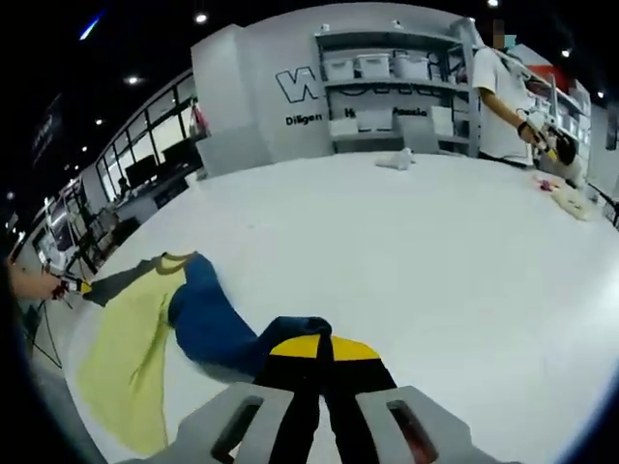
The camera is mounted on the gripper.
(1) Give the depth of the point at (268,113) relative to the camera.
1) 2.14 meters
2) 1.31 meters
Solution: 1) 2.14 meters
(2) please estimate depth for the point at (357,82)
1) 0.47 meters
2) 2.34 meters
3) 1.37 meters
4) 0.80 meters
Solution: 3) 1.37 meters
(3) depth from camera for the point at (456,106)
1) 0.76 meters
2) 1.68 meters
Solution: 2) 1.68 meters
(4) Out of the point at (285,311) and the point at (427,352), which one is the farther away?
1) the point at (427,352)
2) the point at (285,311)
Solution: 2) the point at (285,311)
(5) How far into the scene is the point at (414,260), counting from the camera?
1) 0.29 meters
2) 0.06 meters
3) 0.13 meters
Solution: 1) 0.29 meters
(6) camera to the point at (321,144) distance pls
1) 0.66 meters
2) 1.25 meters
3) 2.35 meters
4) 0.35 meters
Solution: 3) 2.35 meters
